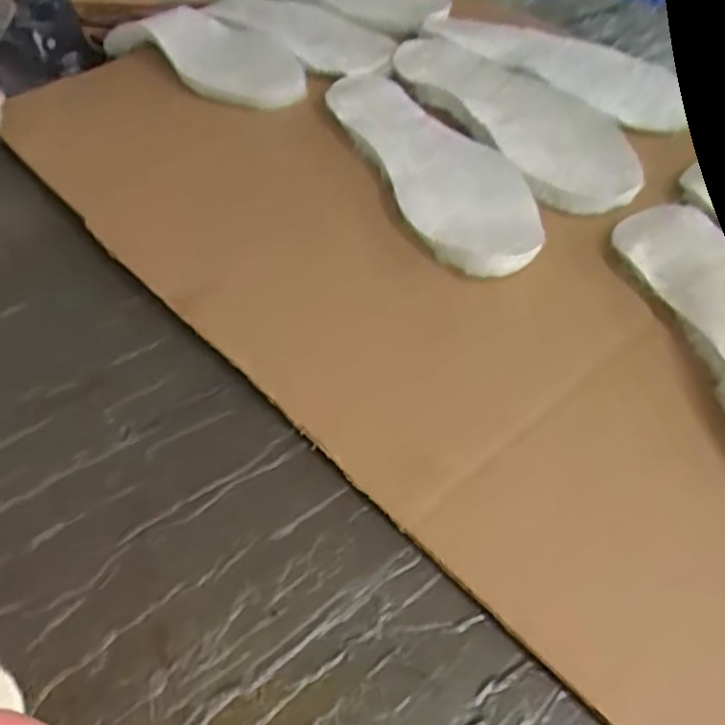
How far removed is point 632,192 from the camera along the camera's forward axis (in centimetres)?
53.4

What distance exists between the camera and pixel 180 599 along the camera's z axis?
0.356m

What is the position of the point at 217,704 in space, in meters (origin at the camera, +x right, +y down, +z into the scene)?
(-0.066, 0.154, 0.321)

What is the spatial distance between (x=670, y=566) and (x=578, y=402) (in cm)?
10.6

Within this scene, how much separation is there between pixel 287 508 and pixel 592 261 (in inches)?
10.88

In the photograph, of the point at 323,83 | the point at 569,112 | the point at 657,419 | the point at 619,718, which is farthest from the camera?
the point at 323,83

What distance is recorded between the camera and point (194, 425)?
437 millimetres

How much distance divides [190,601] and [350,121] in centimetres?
41.9

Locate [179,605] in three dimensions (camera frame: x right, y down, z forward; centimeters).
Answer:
(-9.1, 12.0, 35.3)

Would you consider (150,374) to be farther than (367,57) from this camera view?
No

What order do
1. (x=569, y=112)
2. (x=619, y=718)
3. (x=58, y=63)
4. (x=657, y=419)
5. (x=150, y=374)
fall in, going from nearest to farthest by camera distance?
(x=619, y=718)
(x=657, y=419)
(x=150, y=374)
(x=569, y=112)
(x=58, y=63)

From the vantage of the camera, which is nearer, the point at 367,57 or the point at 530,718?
the point at 530,718

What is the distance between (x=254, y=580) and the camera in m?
0.363

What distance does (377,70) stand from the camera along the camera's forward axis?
2.142ft

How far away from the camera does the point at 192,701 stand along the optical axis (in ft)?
1.053

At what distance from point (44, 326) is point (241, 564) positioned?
0.780 feet

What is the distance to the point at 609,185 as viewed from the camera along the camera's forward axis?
539 mm

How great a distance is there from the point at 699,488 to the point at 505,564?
117 mm

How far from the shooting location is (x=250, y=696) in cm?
32.5

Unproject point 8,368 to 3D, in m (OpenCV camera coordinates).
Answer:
(-0.230, 0.004, 0.463)

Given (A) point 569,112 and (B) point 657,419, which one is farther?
(A) point 569,112

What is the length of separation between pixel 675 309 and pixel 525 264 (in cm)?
10.1

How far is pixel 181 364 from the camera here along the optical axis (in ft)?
1.541
